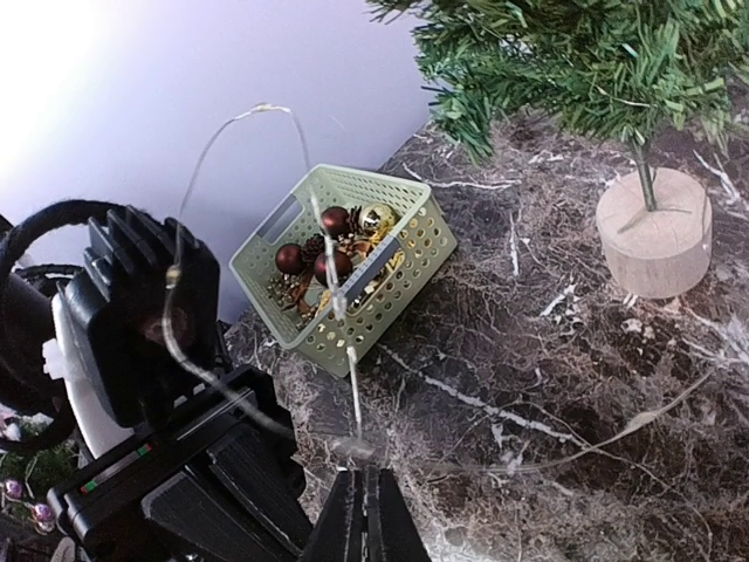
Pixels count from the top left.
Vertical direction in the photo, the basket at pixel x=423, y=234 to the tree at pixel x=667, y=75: up.
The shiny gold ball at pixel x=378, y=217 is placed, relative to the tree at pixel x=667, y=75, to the left in this shot.
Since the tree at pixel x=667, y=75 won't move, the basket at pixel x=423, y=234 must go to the right in the image to meet it.
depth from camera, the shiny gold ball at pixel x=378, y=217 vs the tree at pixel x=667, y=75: farther
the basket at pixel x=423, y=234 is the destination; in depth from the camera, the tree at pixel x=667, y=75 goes farther
